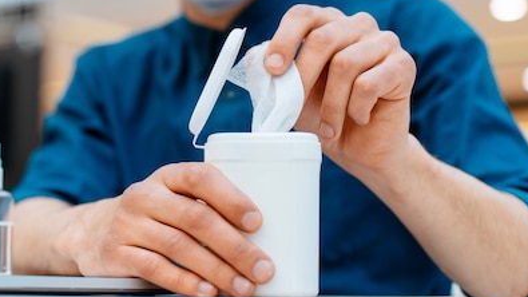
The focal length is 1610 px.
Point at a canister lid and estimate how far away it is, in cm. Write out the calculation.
Pixel: (215, 83)
Edge pixels: (191, 142), (239, 28)
Size in pixels = √((239 - 191)² + (142 - 28)²) = 124 px
True size ≈ 7.9 cm
Depth = focal length × true size / size in pixels = 1610 × 7.9 / 124 = 102.6 cm
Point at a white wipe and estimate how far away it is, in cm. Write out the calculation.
Pixel: (269, 91)
Edge pixels: (246, 52), (290, 129)
Size in pixels = √((290 - 246)² + (129 - 52)²) = 89 px
True size ≈ 5.7 cm
Depth = focal length × true size / size in pixels = 1610 × 5.7 / 89 = 103.1 cm
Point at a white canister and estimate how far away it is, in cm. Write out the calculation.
Pixel: (269, 183)
Edge pixels: (218, 55), (314, 293)
Size in pixels = √((314 - 218)² + (293 - 55)²) = 257 px
True size ≈ 15.8 cm
Depth = focal length × true size / size in pixels = 1610 × 15.8 / 257 = 99.0 cm
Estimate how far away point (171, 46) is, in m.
1.729
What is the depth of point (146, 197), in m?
1.041
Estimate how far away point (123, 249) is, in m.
1.039
